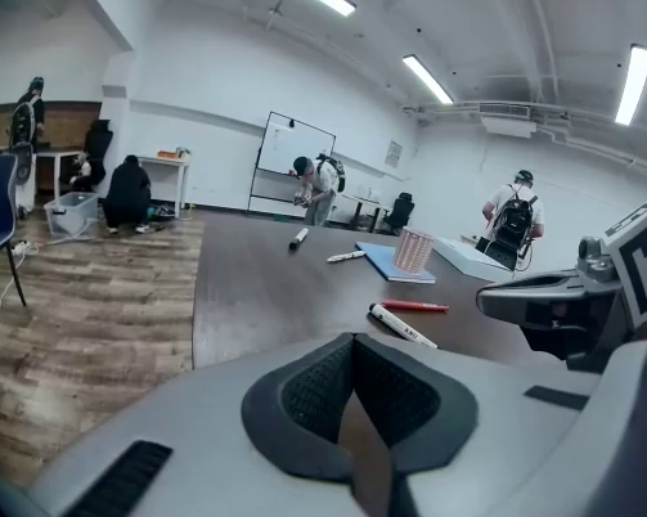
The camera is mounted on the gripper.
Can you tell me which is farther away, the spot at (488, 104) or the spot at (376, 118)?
The spot at (376, 118)
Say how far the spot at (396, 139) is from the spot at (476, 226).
2.67m
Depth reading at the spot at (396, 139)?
3.79m
